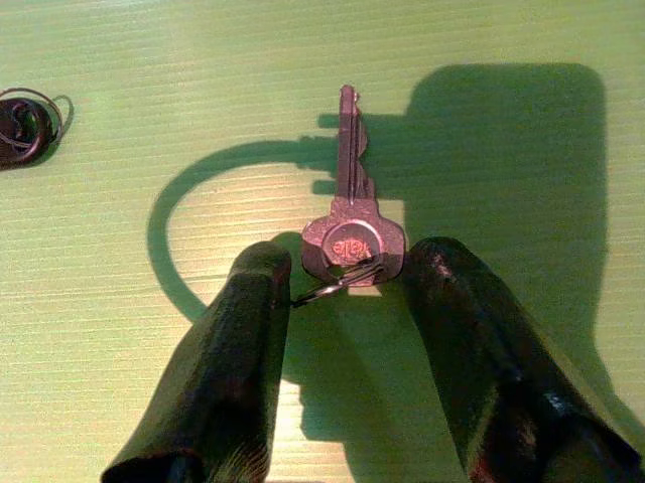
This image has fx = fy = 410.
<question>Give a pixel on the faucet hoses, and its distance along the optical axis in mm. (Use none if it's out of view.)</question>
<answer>none</answer>
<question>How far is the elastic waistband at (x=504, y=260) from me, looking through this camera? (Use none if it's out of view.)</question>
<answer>none</answer>
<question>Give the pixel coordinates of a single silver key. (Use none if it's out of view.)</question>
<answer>(x=350, y=215)</answer>
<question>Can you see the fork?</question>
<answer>no</answer>
